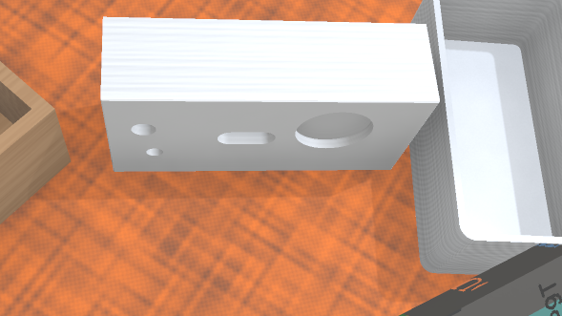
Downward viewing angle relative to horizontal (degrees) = 63
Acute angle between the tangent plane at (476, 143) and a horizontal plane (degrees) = 0
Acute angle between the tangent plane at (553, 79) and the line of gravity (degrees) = 0
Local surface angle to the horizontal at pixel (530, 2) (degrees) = 90
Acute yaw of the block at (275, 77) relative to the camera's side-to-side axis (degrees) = 4
